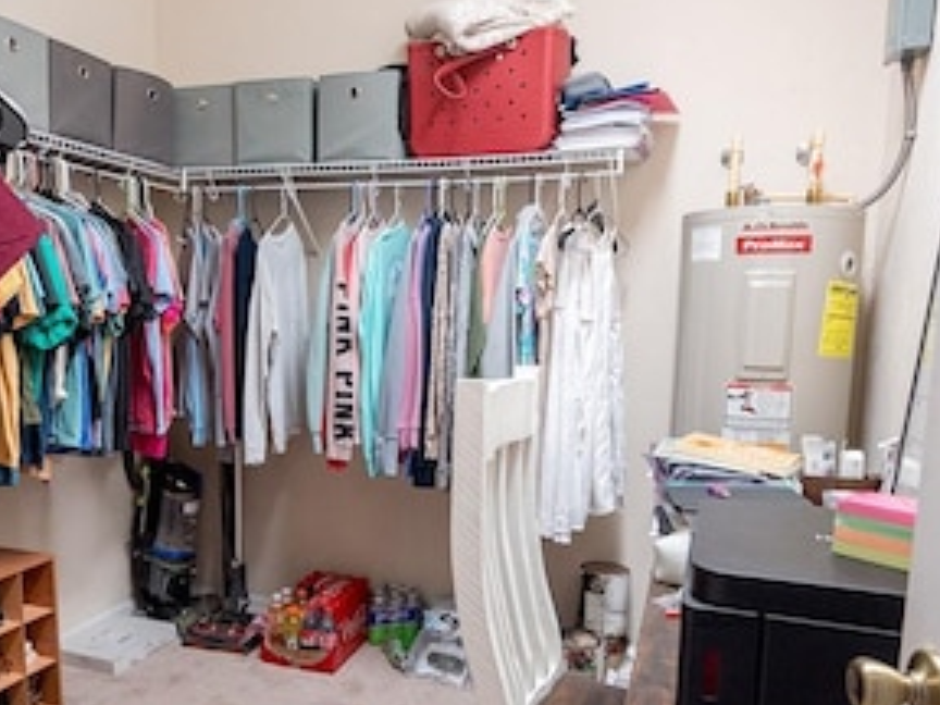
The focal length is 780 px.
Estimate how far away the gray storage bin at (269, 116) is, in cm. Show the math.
Endpoints: (273, 78), (273, 164)
Actual span ≈ 29.4 cm
Span in pixels = 164 - 78 = 86 px
Depth = focal length × actual span / span in pixels = 780 × 29.4 / 86 = 266.7 cm
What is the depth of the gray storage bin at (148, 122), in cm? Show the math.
Endpoints: (145, 72), (144, 159)
Actual span ≈ 29.4 cm
Span in pixels = √((145 - 144)² + (159 - 72)²) = 87 px
Depth = focal length × actual span / span in pixels = 780 × 29.4 / 87 = 263.6 cm
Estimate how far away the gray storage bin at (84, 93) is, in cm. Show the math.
Endpoints: (80, 49), (78, 141)
Actual span ≈ 27.7 cm
Span in pixels = √((80 - 78)² + (141 - 49)²) = 92 px
Depth = focal length × actual span / span in pixels = 780 × 27.7 / 92 = 234.8 cm
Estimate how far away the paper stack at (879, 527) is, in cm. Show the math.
Endpoints: (831, 532), (914, 532)
Actual span ≈ 9.5 cm
Span in pixels = 914 - 831 = 83 px
Depth = focal length × actual span / span in pixels = 780 × 9.5 / 83 = 89.3 cm
